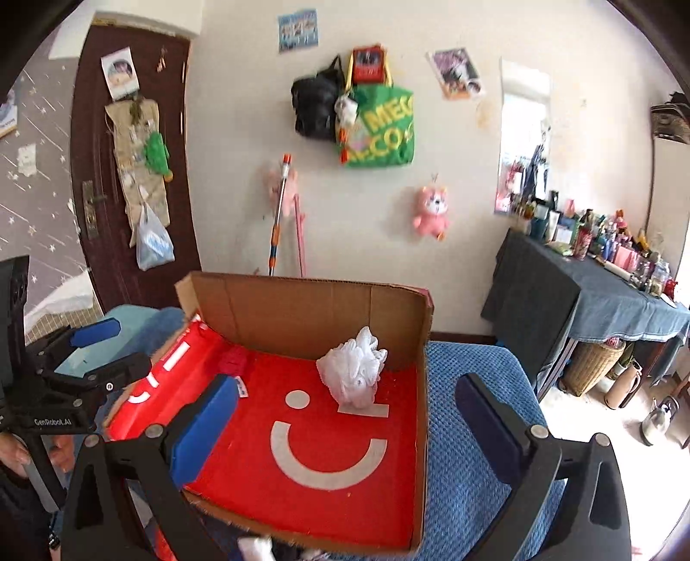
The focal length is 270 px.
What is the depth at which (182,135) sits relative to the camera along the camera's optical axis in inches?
44.27

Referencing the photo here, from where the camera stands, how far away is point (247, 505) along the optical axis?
0.646 ft

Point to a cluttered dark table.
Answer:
(604, 294)

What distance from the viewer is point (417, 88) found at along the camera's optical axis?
898 millimetres

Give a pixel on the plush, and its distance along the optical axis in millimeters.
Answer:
[233,360], 355 millimeters

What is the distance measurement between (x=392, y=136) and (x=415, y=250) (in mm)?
595

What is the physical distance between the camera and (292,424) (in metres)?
0.30

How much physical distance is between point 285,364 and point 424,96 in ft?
4.09

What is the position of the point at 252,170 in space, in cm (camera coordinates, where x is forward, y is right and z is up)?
(122.8, -50.0, 68.7)

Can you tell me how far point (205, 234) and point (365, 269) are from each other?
103.1cm

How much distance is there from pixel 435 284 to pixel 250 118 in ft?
4.41

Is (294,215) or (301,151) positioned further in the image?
(294,215)

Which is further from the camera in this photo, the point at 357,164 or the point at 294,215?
the point at 294,215

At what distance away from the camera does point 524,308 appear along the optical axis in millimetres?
922

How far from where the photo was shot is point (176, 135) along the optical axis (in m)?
1.08

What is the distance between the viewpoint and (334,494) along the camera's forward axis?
219 millimetres

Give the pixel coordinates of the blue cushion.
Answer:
(466, 434)

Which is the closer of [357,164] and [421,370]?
[421,370]

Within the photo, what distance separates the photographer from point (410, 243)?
1.29m

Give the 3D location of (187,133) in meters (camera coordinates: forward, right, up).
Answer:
(1.143, -0.950, 0.993)
